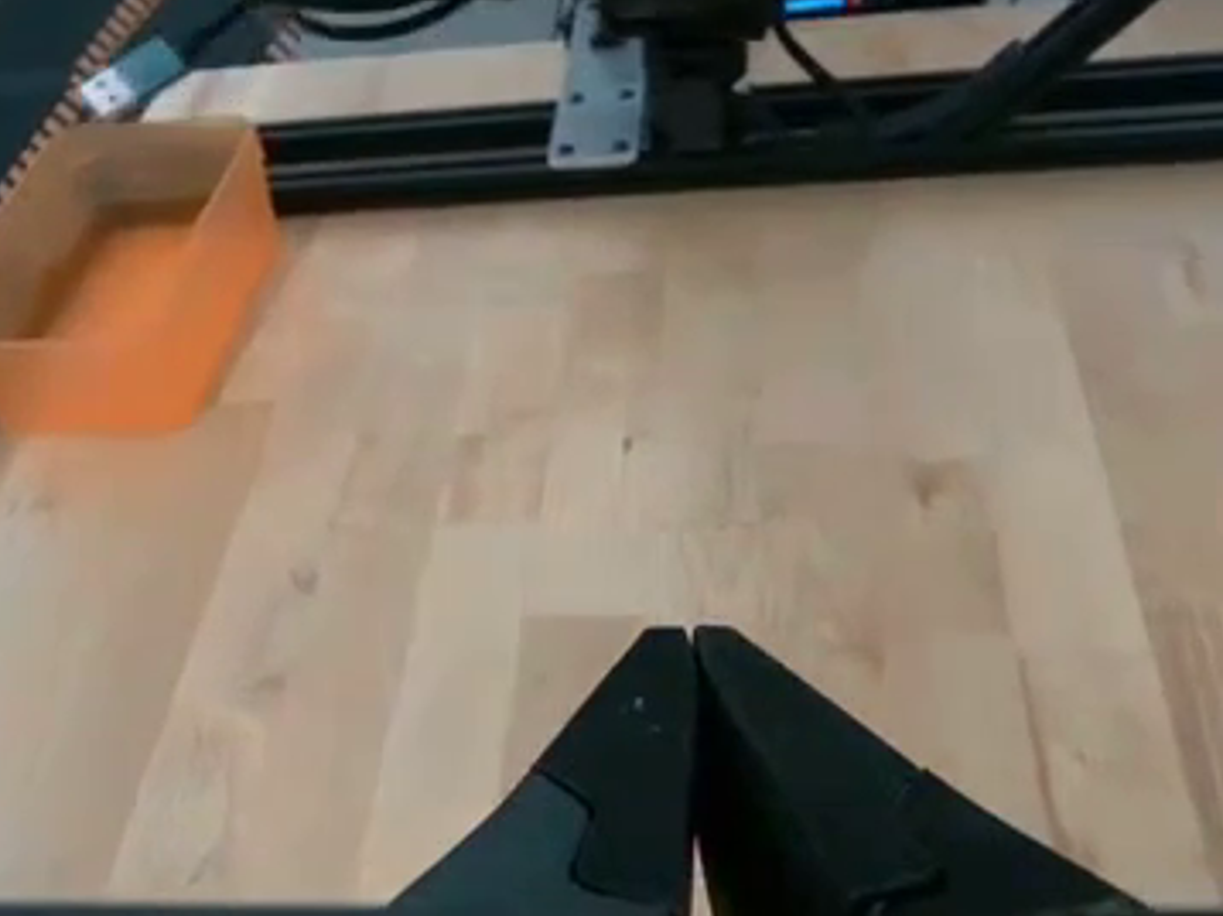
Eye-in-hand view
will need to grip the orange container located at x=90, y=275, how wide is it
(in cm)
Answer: 20.3cm
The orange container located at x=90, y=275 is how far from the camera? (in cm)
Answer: 62.8cm
